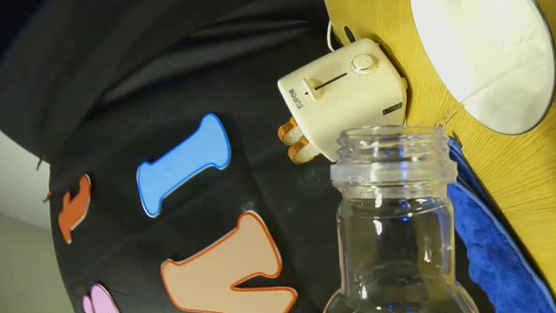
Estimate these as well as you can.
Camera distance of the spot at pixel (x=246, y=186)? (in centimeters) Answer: The spot at pixel (x=246, y=186) sits about 59.1 cm away.
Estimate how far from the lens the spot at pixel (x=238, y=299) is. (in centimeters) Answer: I'd say 50.9 cm.
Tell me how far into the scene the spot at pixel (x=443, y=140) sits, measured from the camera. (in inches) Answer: 3.0 in from the camera.
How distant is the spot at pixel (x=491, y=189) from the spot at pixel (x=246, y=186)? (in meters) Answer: About 0.439 m apart.
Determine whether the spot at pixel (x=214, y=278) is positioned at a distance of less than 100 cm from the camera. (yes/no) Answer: yes
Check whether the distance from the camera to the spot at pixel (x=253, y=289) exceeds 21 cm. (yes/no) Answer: yes
